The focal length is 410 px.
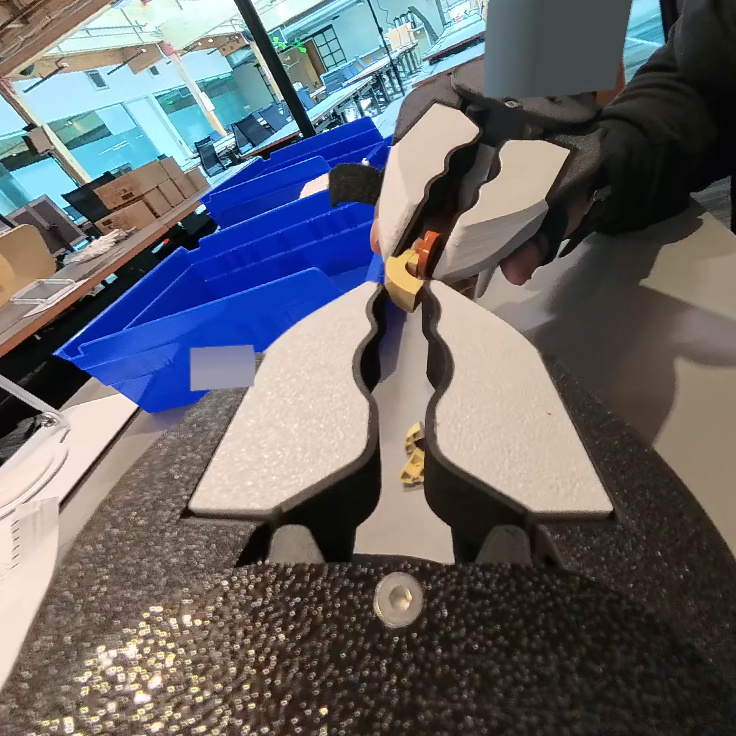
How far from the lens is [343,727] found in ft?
0.147

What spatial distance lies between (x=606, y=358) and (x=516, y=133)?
0.488 ft

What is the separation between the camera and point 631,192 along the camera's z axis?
28.1 centimetres

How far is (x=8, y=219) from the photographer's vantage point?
2439mm

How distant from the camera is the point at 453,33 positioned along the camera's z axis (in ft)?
13.871

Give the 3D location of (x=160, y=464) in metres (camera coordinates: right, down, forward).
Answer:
(-0.034, 0.015, 0.075)

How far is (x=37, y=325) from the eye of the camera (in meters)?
1.581

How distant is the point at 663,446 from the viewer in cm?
19.5

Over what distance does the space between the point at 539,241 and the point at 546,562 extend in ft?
0.476

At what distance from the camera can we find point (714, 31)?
0.244 meters

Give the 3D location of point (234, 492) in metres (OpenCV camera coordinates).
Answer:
(-0.020, 0.019, 0.070)

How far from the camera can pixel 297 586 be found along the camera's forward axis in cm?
5.5

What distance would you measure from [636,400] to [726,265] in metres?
0.133

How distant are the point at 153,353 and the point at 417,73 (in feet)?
17.856

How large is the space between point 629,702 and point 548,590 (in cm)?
1.2

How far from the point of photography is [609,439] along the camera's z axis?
72mm

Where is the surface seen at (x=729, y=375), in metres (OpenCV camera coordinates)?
(0.193, 0.003, 0.202)

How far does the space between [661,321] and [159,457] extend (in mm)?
285
